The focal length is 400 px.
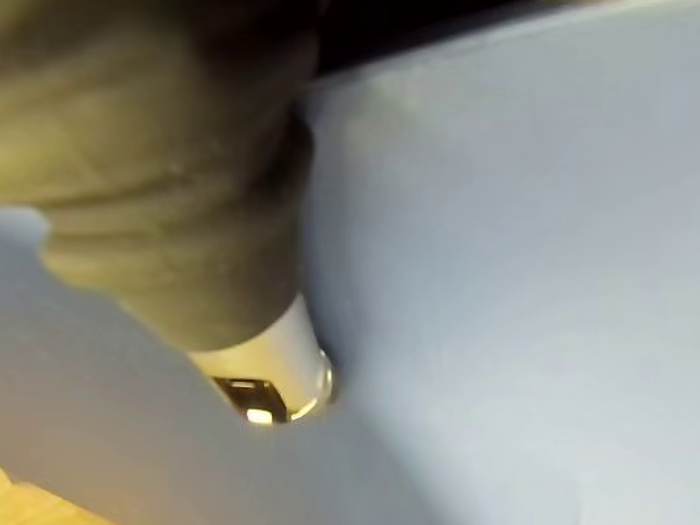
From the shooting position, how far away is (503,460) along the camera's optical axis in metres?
0.08

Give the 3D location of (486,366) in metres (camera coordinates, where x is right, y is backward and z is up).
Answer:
(0.024, -0.072, -0.019)

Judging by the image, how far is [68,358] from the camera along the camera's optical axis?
9.5cm

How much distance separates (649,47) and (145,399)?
0.12 m

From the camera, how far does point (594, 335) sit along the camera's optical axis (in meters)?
0.07

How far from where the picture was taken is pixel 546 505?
0.09m

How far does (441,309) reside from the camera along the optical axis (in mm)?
68

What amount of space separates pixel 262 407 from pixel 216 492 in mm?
65

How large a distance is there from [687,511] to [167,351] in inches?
4.41

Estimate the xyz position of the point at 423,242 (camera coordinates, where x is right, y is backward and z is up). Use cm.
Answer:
(1.1, -6.4, 0.3)

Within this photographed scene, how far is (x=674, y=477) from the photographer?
77 millimetres

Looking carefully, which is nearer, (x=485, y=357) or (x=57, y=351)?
(x=485, y=357)

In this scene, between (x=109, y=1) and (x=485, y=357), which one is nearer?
(x=109, y=1)

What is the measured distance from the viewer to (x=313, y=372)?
7.0 centimetres

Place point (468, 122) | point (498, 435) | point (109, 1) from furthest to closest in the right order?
point (498, 435) > point (468, 122) > point (109, 1)

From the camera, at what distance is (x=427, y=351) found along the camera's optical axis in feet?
0.24

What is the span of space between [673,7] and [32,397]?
163 millimetres

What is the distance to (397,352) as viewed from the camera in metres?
0.07

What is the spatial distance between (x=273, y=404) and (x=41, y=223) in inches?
2.32

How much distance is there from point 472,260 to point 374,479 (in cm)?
5.9

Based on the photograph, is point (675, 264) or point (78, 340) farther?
point (78, 340)

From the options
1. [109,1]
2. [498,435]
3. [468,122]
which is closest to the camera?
[109,1]

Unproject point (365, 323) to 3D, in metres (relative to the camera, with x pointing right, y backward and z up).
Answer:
(0.003, -0.072, -0.011)
